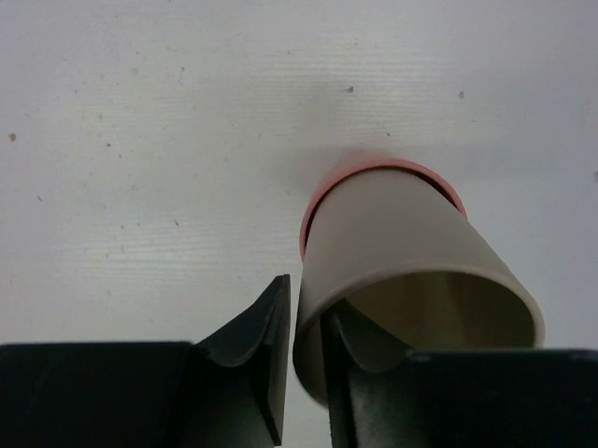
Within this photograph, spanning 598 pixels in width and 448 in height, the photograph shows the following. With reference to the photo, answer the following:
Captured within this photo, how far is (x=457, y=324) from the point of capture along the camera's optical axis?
0.481 ft

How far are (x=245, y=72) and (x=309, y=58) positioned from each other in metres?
0.04

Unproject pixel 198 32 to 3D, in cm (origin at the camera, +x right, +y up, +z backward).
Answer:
(-7.2, 13.1, -24.2)

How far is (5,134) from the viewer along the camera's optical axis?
26.6cm

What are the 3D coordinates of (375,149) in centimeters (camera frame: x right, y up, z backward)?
(4.9, 5.7, -26.3)

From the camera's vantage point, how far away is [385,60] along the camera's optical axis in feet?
0.80

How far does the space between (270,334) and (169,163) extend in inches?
8.61

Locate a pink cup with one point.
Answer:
(385, 165)

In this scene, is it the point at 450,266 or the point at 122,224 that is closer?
the point at 450,266

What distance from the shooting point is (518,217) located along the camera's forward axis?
277 mm

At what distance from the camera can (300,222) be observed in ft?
0.93

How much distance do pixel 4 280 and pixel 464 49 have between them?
15.64 inches

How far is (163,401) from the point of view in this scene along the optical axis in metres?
0.03

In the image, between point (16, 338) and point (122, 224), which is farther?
point (16, 338)

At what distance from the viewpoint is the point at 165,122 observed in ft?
0.85

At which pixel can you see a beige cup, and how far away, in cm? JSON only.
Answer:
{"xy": [402, 253], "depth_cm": 10.4}

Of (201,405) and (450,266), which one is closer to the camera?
(201,405)

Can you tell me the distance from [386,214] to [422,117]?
154 millimetres

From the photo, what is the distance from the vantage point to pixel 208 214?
0.28m
